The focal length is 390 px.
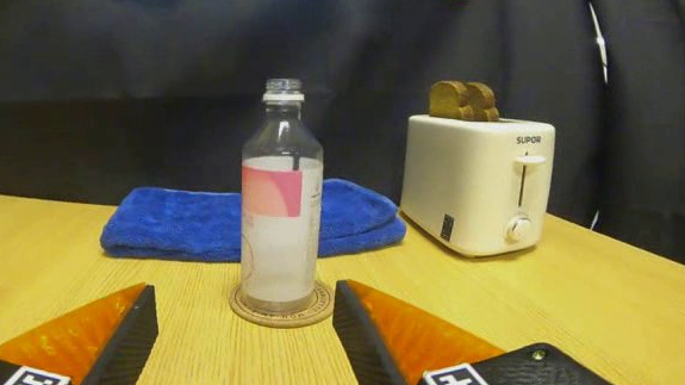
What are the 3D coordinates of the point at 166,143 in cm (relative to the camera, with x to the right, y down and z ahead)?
(-25.3, -7.6, 49.7)

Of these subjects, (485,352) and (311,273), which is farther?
(311,273)

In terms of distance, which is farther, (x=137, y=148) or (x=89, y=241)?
(x=137, y=148)

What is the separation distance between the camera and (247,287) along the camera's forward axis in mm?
285

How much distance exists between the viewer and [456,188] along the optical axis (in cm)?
41.4

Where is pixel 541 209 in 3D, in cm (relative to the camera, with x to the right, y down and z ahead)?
(23.7, 3.3, 40.1)

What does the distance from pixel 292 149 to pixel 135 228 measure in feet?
0.735

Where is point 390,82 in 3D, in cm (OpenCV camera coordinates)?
(8.3, -19.5, 58.6)

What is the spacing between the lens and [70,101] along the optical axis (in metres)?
0.428

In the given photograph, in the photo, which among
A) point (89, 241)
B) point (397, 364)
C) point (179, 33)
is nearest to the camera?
point (397, 364)

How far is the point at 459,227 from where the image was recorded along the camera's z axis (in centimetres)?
41.1

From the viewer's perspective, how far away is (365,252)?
0.437m

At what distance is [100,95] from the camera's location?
44.1 cm

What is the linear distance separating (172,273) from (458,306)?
0.879ft

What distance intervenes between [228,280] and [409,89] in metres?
0.445

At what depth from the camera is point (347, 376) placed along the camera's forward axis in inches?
8.83

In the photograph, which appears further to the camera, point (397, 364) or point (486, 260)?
point (486, 260)

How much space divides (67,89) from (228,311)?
433 millimetres

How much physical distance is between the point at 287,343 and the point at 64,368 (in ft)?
0.649

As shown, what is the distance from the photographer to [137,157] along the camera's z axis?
490 mm

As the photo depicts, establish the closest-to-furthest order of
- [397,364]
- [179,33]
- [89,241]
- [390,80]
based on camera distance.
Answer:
[397,364] < [89,241] < [179,33] < [390,80]

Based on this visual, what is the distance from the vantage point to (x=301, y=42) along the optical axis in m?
0.519

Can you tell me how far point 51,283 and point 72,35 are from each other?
1.337 ft
